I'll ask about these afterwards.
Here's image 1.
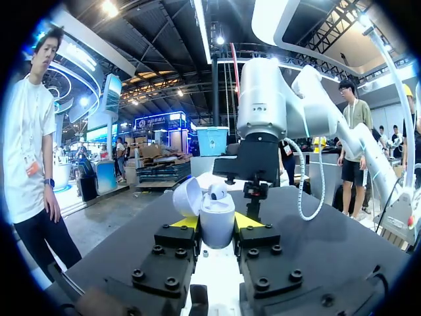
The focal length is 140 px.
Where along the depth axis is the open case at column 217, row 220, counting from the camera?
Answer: approx. 0.3ft
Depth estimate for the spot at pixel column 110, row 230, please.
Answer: approx. 3.8ft
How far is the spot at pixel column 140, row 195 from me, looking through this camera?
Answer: approx. 8.5ft
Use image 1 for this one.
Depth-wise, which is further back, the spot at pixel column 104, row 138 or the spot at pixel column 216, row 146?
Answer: the spot at pixel column 104, row 138
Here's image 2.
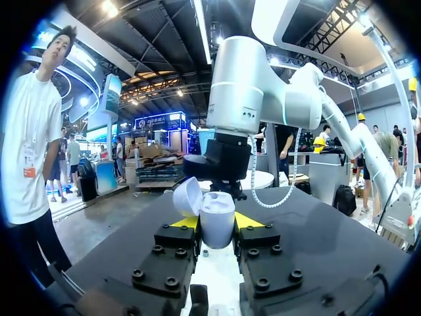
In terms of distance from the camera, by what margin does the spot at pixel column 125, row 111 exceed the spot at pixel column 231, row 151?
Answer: approx. 16.5ft
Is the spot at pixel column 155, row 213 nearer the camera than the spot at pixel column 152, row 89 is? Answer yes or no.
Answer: yes
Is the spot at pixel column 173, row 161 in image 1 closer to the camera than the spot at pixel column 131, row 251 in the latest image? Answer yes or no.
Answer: no
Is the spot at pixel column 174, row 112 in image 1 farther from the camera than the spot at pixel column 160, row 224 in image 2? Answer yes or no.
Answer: yes
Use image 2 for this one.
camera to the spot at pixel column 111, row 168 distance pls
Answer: approx. 8.2ft
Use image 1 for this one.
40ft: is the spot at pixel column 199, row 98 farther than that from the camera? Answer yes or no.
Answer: no
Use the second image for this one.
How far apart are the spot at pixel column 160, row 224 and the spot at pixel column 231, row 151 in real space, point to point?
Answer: approx. 1.0ft
